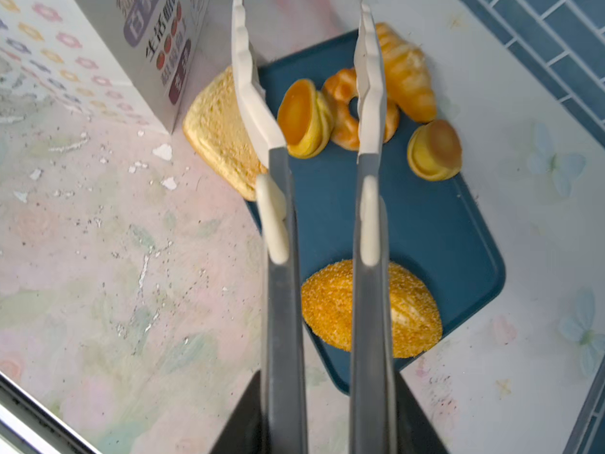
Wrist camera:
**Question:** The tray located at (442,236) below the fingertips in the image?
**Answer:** no

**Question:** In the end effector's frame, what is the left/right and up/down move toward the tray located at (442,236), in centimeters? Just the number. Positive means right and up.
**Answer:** +16.4, -15.0

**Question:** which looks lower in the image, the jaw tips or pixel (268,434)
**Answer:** pixel (268,434)

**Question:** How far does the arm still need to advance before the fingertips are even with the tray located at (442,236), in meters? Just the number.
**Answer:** 0.304

